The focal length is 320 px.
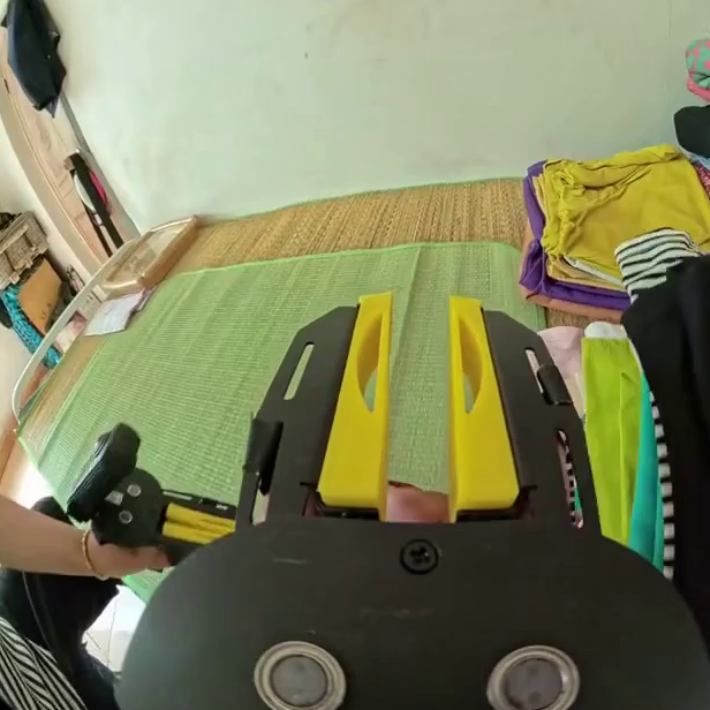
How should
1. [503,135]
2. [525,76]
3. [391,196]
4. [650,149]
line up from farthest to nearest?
[391,196] > [503,135] > [525,76] > [650,149]

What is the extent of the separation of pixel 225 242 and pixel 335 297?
0.628m

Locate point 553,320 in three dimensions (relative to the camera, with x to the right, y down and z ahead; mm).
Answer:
(297, -45, 421)

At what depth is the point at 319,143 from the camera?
31.69 inches

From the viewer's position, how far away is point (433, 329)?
19.70 inches

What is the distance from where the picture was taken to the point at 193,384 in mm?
639

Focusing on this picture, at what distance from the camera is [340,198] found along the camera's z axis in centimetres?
91.2

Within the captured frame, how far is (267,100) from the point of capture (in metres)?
0.738

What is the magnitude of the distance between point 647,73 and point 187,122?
1366 mm

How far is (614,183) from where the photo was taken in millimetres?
423

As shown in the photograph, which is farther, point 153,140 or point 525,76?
point 153,140

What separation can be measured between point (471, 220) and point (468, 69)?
0.375m

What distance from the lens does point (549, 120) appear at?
540 millimetres

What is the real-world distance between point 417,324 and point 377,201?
491mm

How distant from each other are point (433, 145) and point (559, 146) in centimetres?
33.3

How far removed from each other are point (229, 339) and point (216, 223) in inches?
29.99

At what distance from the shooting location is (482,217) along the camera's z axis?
640 mm

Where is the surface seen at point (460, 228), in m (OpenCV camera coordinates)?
(0.226, -0.275, 0.641)

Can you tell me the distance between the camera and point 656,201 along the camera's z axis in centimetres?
36.0

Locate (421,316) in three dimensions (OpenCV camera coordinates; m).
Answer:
(0.109, -0.063, 0.525)

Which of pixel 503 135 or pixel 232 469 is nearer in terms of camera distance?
pixel 232 469

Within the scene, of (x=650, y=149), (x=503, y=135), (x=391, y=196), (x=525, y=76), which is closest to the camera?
(x=650, y=149)

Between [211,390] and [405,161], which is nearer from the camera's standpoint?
[211,390]
